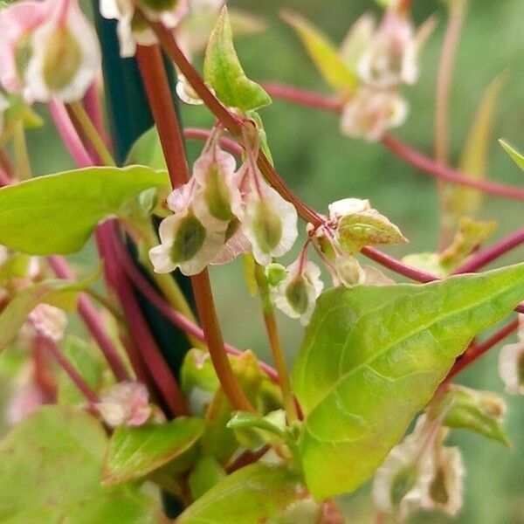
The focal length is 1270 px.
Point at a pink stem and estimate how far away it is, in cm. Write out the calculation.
Pixel: (146, 338)
Edge pixels: (113, 224), (179, 415)
Apparent size = √((179 − 113)² + (415 − 224)²) = 202 px
Physical size ≈ 2.9 cm
Depth = focal length × physical size ÷ apparent size = 1270 × 2.9 ÷ 202 = 18.2 cm
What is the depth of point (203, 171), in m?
0.142
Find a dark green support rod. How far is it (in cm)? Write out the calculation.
Pixel: (125, 136)
Edge pixels: (93, 0), (177, 513)
Apparent size = √((177 − 93)² + (513 − 0)²) = 520 px
Physical size ≈ 7.6 cm
Depth = focal length × physical size ÷ apparent size = 1270 × 7.6 ÷ 520 = 18.6 cm
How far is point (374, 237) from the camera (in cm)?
14.9
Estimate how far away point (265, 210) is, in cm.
14.3
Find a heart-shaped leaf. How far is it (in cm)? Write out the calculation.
Pixel: (248, 497)
Edge pixels: (178, 518), (299, 483)
Apparent size = √((299 − 178)² + (518 − 483)²) = 126 px
Physical size ≈ 1.6 cm
Depth = focal length × physical size ÷ apparent size = 1270 × 1.6 ÷ 126 = 16.1 cm
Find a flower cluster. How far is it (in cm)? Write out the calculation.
Pixel: (223, 217)
Edge pixels: (149, 251), (280, 196)
Apparent size = √((280 − 149)² + (251 − 196)²) = 142 px
Physical size ≈ 1.6 cm
Depth = focal length × physical size ÷ apparent size = 1270 × 1.6 ÷ 142 = 14.3 cm
